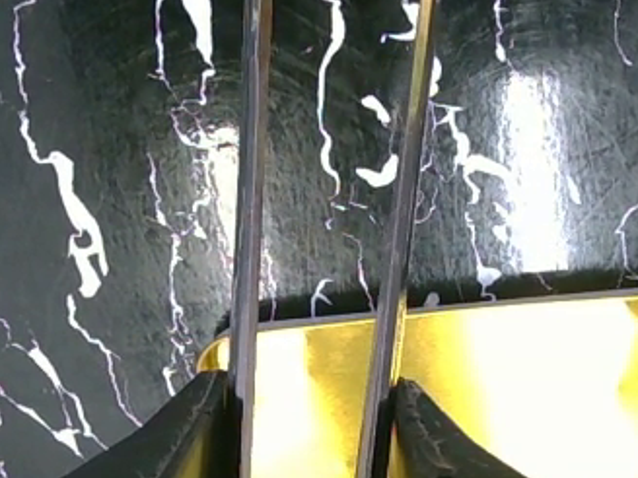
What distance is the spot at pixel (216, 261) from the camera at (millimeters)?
roughly 267 mm

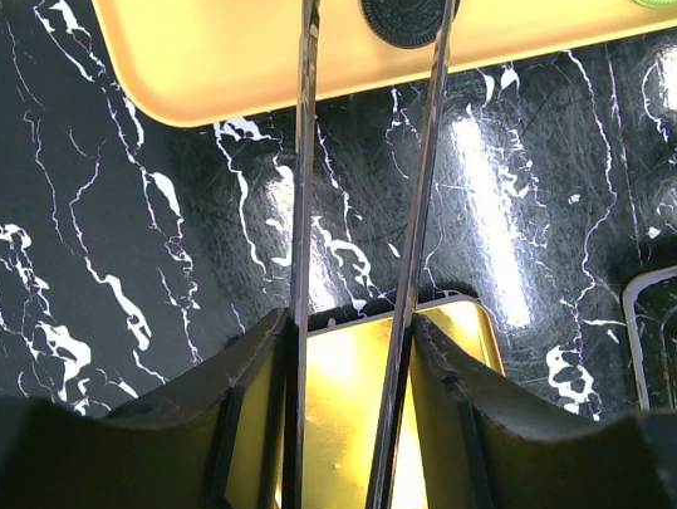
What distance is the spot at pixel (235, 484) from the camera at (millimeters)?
roughly 81 mm

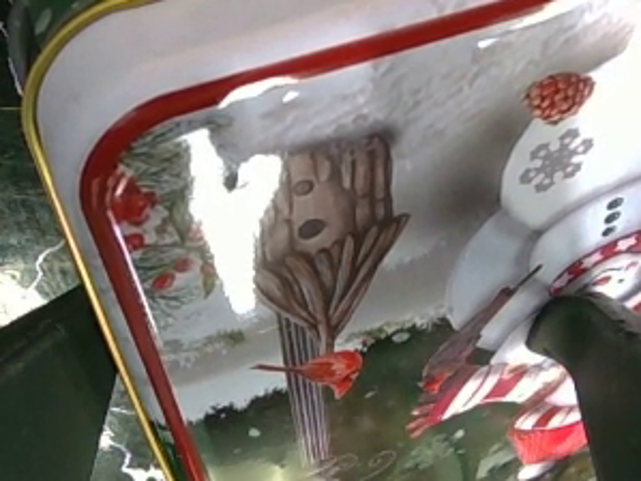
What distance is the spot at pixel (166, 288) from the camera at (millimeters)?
roughly 103 mm

